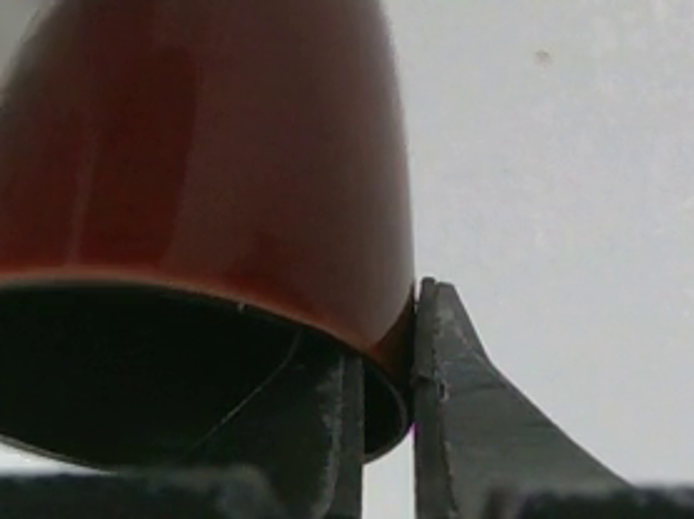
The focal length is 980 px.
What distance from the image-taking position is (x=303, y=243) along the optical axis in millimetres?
113

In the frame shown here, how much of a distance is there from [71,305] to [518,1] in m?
0.102

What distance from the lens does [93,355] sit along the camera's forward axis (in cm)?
15.4

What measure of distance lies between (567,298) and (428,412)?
0.514 ft

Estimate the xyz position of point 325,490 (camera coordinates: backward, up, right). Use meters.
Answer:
(-0.077, -0.018, -0.002)

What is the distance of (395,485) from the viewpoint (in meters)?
0.095

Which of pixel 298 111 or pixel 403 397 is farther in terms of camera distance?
pixel 298 111

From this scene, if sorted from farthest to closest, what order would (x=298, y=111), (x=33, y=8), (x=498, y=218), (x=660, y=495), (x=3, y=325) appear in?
(x=498, y=218), (x=33, y=8), (x=3, y=325), (x=298, y=111), (x=660, y=495)

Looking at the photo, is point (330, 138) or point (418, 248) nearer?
point (330, 138)

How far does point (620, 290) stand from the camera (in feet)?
0.802

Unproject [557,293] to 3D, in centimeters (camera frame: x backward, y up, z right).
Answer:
(-24.4, -0.8, 5.3)

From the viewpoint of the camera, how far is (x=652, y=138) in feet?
0.696

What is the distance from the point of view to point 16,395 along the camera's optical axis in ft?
0.473

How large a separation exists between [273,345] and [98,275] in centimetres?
5.4

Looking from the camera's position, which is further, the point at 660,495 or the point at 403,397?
the point at 403,397

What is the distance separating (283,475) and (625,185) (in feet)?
0.523

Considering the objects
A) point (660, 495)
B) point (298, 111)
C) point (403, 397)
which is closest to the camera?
point (660, 495)

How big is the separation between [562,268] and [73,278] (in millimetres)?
158

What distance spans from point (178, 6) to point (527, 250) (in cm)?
13.0

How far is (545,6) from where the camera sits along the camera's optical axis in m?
0.189

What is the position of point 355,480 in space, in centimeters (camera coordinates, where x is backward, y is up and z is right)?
(-8.0, -1.8, 0.1)

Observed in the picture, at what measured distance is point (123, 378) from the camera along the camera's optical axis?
0.154m

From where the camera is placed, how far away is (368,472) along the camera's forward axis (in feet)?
0.268
